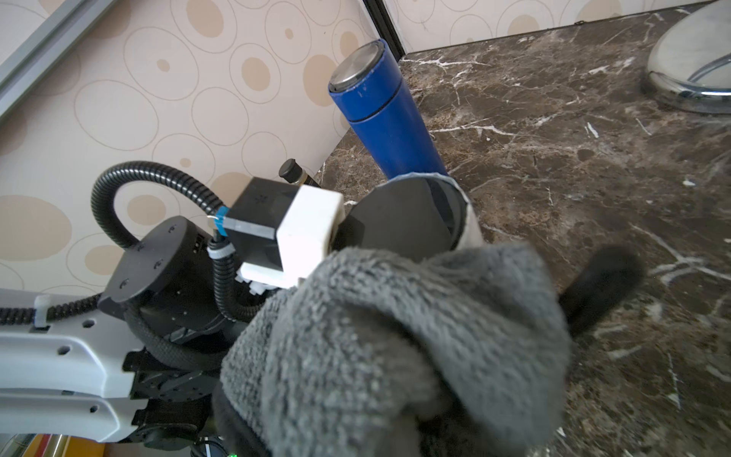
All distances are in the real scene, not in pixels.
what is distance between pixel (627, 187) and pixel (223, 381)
Approx. 36.9 cm

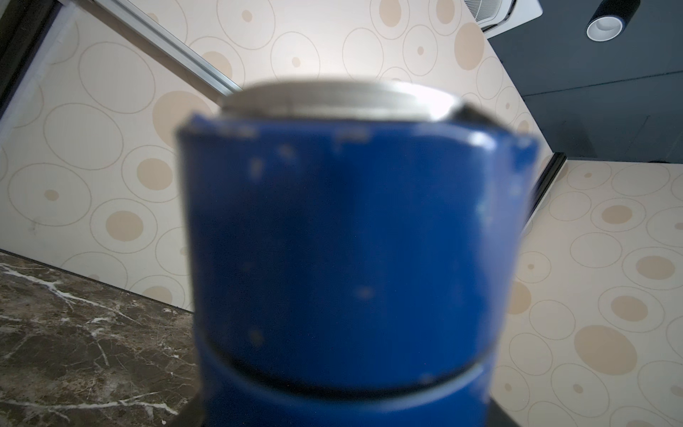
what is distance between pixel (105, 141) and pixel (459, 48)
Approx. 81.8 cm

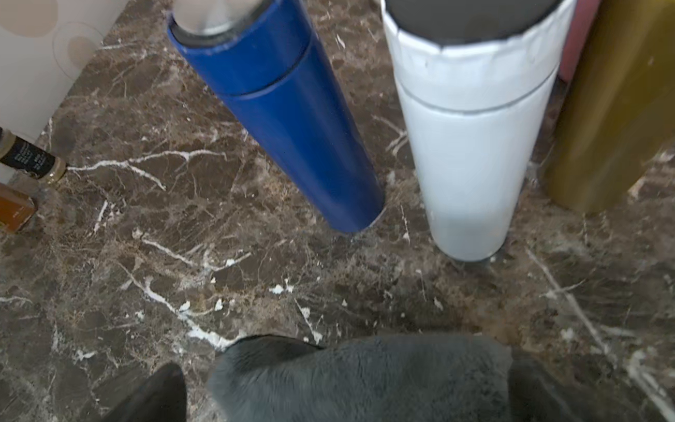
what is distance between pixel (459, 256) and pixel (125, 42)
Approx. 63.5 cm

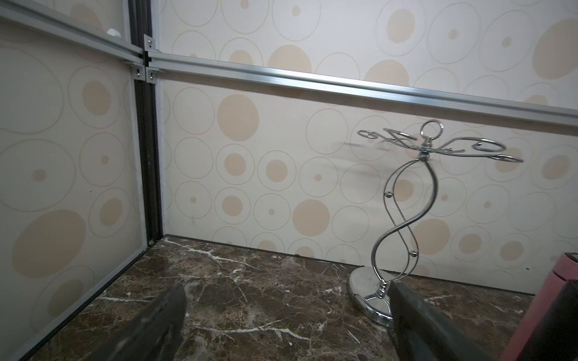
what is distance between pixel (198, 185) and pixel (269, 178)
Approx. 19.6 cm

